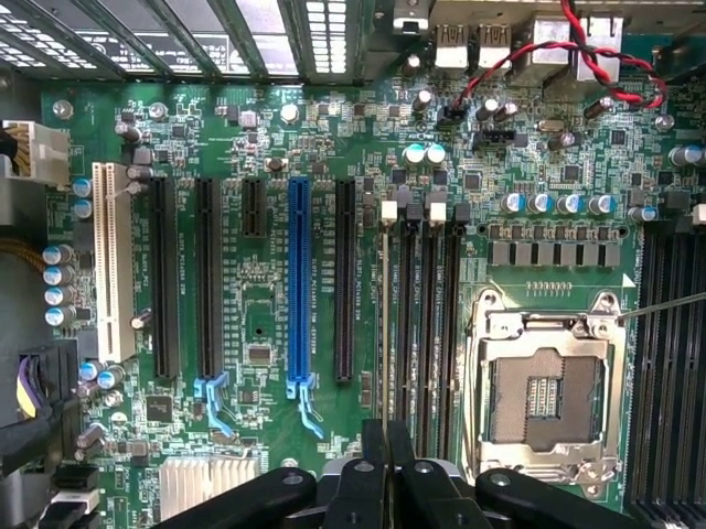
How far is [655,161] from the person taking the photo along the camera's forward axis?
201mm

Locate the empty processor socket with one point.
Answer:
(545,391)

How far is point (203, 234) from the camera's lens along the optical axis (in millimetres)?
195

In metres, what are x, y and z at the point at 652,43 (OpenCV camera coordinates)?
(0.131, -0.099, 0.188)

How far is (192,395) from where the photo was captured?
207 millimetres

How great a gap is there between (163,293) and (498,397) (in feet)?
0.535

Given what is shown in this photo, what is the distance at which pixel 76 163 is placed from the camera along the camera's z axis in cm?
19.5

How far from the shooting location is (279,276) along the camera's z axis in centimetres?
20.3

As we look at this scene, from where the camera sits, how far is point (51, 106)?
19.3 centimetres

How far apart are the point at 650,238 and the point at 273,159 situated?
18.0 cm

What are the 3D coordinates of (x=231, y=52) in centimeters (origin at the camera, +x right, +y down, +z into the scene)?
(-5.4, -9.8, 19.3)

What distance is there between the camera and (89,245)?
197 millimetres

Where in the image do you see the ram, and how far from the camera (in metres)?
[382,330], 0.203 metres

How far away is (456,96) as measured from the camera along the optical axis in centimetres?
19.6

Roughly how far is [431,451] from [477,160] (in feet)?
0.459

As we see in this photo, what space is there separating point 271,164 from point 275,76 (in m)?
0.038
